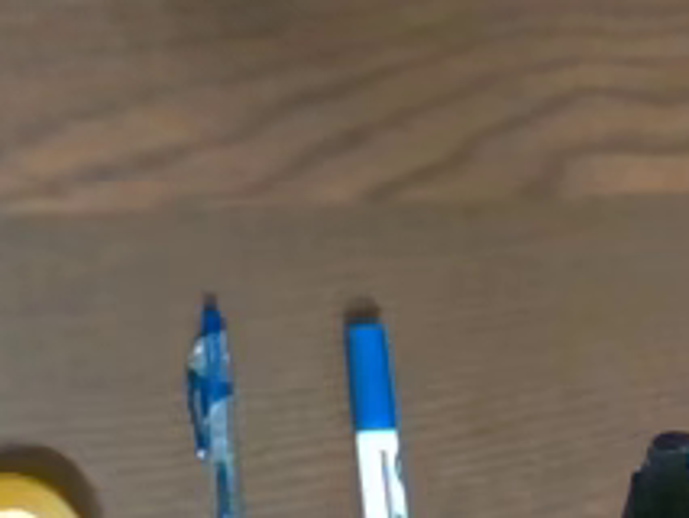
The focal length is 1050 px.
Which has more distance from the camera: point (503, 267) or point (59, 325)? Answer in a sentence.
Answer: In terms of distance to the camera, between point (59, 325) and point (503, 267) the larger belongs to point (503, 267).
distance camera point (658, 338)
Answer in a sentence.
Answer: The z-distance from the camera to point (658, 338) is 0.459 m.
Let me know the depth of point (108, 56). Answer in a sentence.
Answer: The range from the camera to point (108, 56) is 0.393 m.
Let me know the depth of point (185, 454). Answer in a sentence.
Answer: As far as I can tell, point (185, 454) is 0.389 m from the camera.
